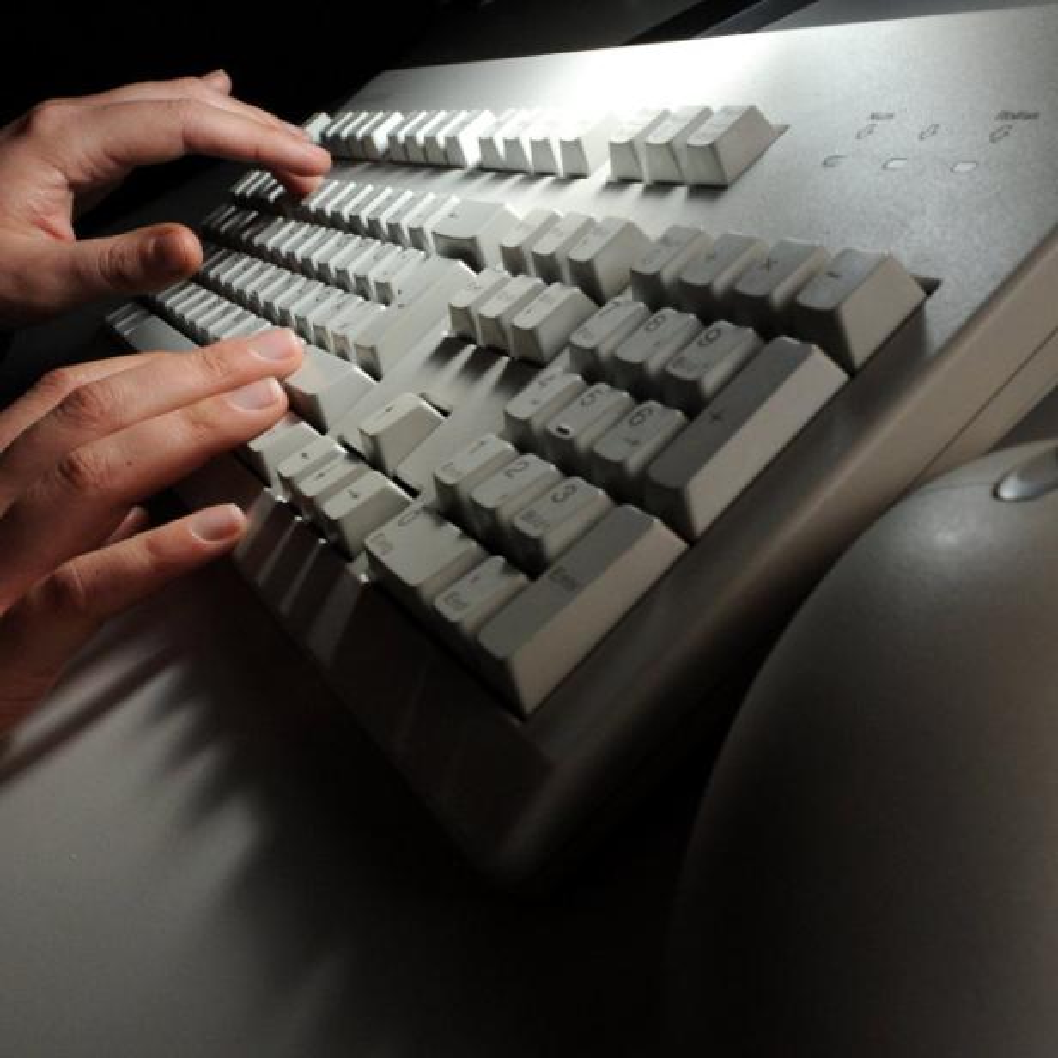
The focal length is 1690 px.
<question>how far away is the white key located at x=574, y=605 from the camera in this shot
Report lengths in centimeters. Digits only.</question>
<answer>21.8</answer>
